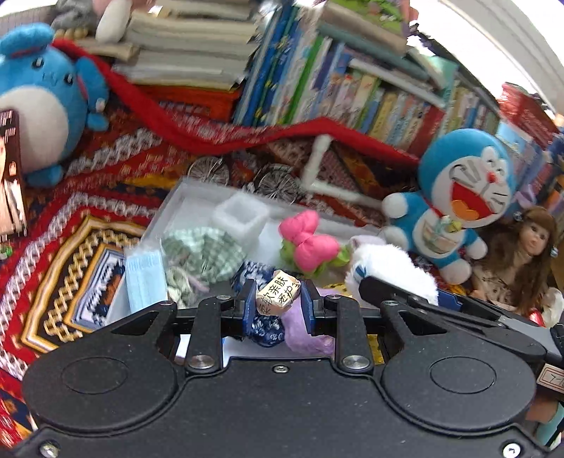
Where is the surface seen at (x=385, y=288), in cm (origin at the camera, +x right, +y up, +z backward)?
(7.2, -4.5, -16.7)

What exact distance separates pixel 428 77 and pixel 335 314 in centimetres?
46.0

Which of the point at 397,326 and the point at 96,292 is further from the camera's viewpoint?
the point at 96,292

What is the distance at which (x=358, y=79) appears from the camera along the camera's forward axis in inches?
15.19

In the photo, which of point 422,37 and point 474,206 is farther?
point 422,37

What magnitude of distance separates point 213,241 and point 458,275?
0.395 metres

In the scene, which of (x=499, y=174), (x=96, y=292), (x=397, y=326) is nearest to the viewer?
(x=397, y=326)

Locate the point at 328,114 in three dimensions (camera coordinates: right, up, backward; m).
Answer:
(0.083, 0.186, -0.422)

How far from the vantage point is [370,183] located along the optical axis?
0.479 meters

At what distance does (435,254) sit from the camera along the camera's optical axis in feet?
1.240

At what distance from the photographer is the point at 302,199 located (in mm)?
439

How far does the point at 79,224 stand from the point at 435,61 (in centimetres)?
66.0

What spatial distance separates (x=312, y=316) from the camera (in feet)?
0.321

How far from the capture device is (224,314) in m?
0.096

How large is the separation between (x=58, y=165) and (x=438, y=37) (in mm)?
730

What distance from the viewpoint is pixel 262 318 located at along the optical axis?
0.224m

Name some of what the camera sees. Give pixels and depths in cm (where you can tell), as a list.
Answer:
- green checked cloth (203, 252): 23.2 cm
- pink bow toy (310, 240): 26.6 cm
- small beige tissue pack (277, 293): 13.9 cm
- blue floral cloth (266, 326): 22.1 cm
- lilac cloth (305, 333)
- white box (183, 194): 33.3 cm

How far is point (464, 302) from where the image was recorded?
177 mm
